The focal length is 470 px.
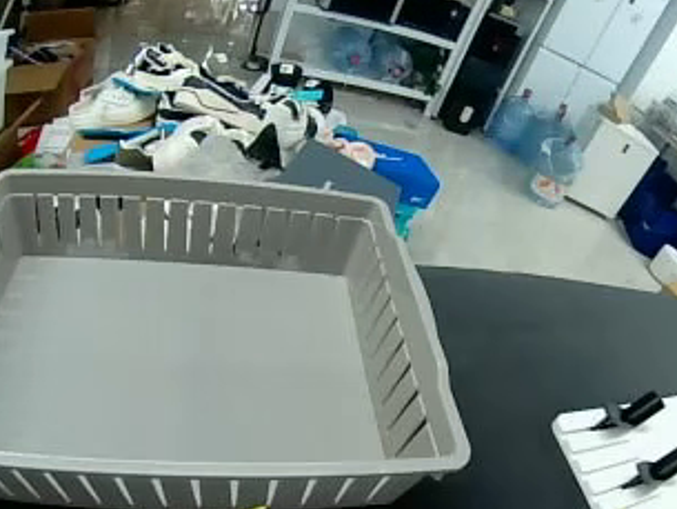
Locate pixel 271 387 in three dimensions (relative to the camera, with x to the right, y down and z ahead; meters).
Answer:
(-0.049, 0.091, 0.319)

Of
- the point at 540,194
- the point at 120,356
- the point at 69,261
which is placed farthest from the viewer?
the point at 540,194

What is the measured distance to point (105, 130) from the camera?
3.267ft

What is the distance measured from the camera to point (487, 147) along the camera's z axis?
3.120m

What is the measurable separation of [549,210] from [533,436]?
2585mm

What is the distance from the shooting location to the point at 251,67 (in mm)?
3153

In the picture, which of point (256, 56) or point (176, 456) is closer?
point (176, 456)

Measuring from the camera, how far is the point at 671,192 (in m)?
2.794

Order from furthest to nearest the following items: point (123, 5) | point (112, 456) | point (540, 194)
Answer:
point (123, 5) → point (540, 194) → point (112, 456)

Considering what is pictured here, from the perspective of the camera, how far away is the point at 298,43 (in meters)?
2.969

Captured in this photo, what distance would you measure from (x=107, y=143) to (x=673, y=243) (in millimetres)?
3117

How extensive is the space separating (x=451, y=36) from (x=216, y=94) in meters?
2.485

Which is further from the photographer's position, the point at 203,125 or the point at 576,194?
the point at 576,194

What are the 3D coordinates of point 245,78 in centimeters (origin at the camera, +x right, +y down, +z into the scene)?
(-65.9, -117.3, 294.8)

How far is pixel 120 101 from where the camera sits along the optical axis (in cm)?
104.7

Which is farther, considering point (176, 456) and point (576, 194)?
point (576, 194)

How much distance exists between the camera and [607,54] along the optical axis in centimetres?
290.7

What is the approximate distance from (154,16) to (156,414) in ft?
14.768

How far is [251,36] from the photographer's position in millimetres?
3486

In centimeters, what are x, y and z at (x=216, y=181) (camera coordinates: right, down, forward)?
(-9.8, -6.0, 36.4)

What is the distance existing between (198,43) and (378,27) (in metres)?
1.451

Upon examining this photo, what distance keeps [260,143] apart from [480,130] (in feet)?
9.375

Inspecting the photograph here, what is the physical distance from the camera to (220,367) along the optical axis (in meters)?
0.323
